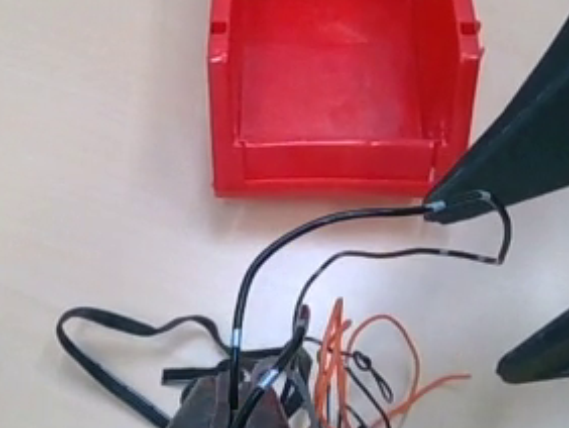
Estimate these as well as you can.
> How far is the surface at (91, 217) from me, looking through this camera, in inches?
15.9
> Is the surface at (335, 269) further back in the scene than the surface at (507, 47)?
no
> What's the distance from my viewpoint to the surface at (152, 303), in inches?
15.1
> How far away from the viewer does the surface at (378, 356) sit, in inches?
14.7
